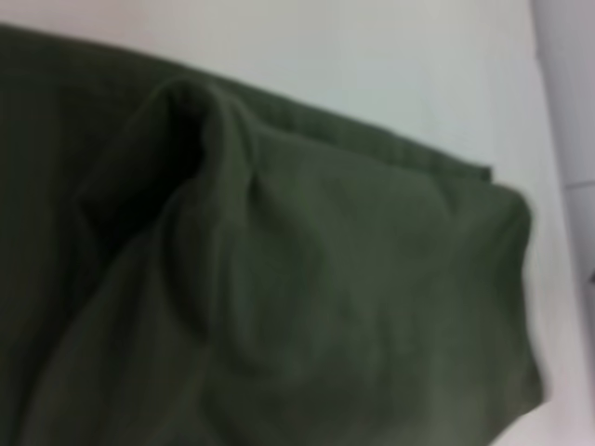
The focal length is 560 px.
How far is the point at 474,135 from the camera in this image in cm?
56.8

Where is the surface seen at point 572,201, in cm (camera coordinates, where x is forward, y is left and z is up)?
(86.1, -42.3, 3.9)

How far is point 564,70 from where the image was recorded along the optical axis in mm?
871

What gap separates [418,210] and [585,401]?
0.516 m

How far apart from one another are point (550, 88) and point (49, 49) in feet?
2.774

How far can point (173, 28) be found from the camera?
0.257m

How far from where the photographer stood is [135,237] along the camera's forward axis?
22.7 cm

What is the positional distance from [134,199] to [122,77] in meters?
0.050

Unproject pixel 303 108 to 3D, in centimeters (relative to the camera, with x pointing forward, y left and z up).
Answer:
(32.9, -0.7, 6.9)

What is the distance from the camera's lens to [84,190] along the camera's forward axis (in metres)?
0.214

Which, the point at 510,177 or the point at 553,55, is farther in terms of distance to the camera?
the point at 553,55

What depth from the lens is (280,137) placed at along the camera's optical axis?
0.998ft

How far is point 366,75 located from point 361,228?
118 millimetres

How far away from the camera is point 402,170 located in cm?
41.2

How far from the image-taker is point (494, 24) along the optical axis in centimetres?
69.0

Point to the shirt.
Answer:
(307,307)

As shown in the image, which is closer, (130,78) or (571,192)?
(130,78)
